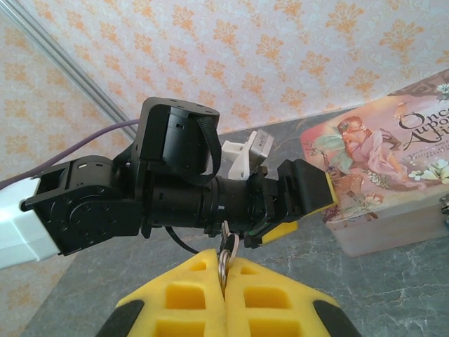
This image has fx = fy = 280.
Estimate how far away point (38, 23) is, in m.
0.726
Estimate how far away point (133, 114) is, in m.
0.885
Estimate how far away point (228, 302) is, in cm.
6.3
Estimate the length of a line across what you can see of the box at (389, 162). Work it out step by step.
Physical span ≈ 19.4 cm
Edge pixels: (373, 101), (410, 243)
Span in pixels = √((410 - 373)² + (243 - 101)²) = 147 px
